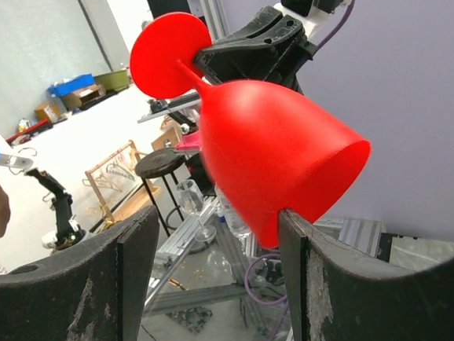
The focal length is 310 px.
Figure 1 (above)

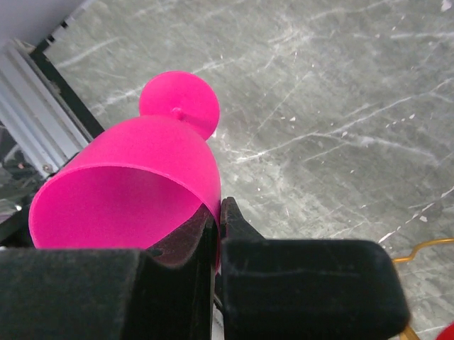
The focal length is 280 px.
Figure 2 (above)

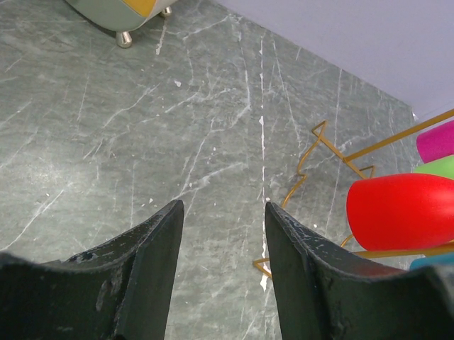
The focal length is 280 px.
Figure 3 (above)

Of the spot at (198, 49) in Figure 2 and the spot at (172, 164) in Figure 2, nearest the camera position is the spot at (172, 164) in Figure 2.
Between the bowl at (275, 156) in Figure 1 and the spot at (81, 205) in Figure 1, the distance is 2.6 m.
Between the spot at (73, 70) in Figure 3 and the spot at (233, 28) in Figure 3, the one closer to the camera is the spot at (73, 70) in Figure 3.
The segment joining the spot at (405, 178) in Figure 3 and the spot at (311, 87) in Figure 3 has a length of 0.5 m.
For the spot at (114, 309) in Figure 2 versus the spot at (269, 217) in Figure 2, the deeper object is the spot at (269, 217) in Figure 2.
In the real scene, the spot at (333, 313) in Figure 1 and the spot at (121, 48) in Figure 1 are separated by 3.3 m, point to point.
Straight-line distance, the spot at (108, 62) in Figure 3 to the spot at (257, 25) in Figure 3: 0.4 m.
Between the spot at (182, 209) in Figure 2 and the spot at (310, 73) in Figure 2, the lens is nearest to the spot at (182, 209) in Figure 2.
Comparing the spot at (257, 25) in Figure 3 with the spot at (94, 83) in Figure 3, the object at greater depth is the spot at (257, 25) in Figure 3.
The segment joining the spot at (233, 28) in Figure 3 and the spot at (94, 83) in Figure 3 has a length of 0.4 m.
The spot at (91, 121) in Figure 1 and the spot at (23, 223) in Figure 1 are 0.9 m apart.
